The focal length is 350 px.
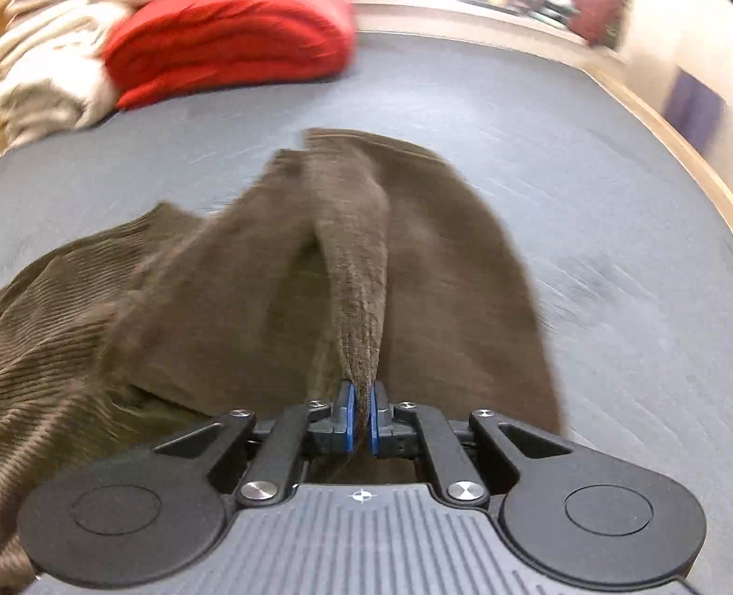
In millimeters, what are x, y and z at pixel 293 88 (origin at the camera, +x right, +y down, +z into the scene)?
(-139, -406, 581)

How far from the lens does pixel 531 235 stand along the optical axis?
13.18 inches

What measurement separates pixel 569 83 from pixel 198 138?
923 millimetres

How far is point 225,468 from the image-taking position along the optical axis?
0.218 feet

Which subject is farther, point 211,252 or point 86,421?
point 211,252

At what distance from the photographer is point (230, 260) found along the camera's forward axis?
24.5 centimetres

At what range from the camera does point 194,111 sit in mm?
549

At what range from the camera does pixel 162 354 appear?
201mm

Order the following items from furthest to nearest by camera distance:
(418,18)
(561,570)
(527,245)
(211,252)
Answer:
1. (418,18)
2. (527,245)
3. (211,252)
4. (561,570)

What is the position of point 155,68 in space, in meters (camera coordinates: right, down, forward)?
(-0.457, -0.505, 0.537)

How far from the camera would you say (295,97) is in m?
0.55

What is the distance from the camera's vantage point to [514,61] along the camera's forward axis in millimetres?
775

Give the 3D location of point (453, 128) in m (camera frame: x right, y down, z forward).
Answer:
(0.130, -0.256, 0.472)

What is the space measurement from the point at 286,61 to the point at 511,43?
2.705 ft

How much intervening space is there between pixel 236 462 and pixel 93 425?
19.1 cm

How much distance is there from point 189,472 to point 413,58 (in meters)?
0.92

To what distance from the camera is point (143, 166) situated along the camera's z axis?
1.422 feet

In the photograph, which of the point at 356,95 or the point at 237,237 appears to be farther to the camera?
the point at 356,95

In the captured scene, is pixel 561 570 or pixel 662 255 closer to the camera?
pixel 561 570

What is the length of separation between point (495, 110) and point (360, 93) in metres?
0.24

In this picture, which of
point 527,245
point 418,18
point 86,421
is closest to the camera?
point 86,421

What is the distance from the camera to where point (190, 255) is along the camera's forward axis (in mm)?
245

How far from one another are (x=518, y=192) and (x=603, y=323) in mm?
190
